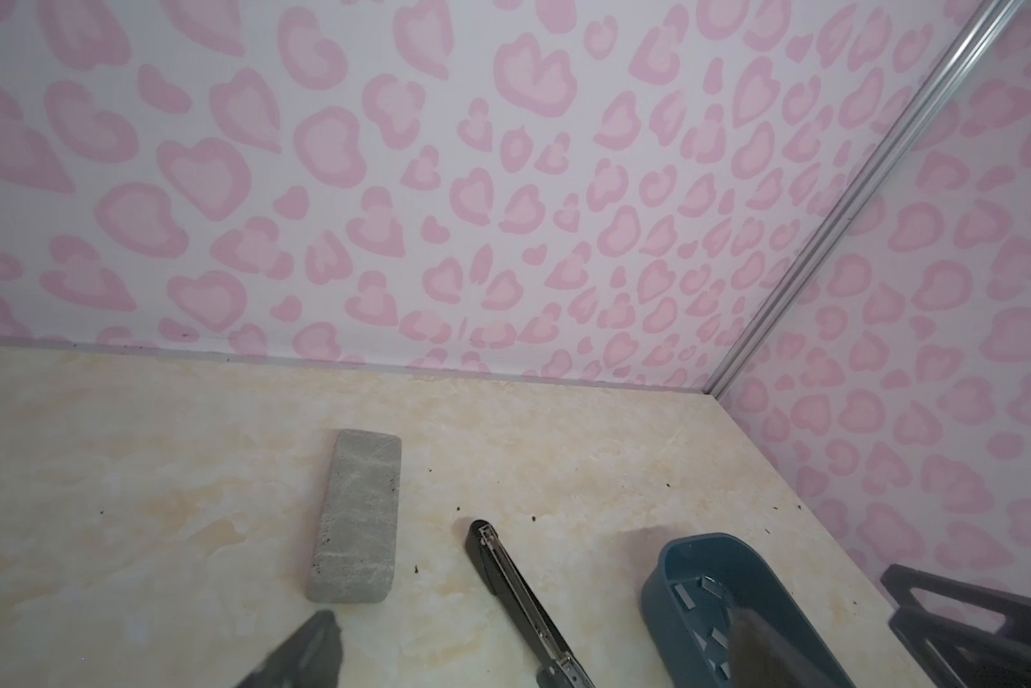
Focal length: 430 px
Q: For grasp planning: is the width of the grey speckled block near (355, 547) less than 2 inches? (yes/no)
A: no
Q: Which side of the image would the blue tray near (712, 574) move toward on its way to the grey speckled block near (355, 547), the left or the right?
A: left
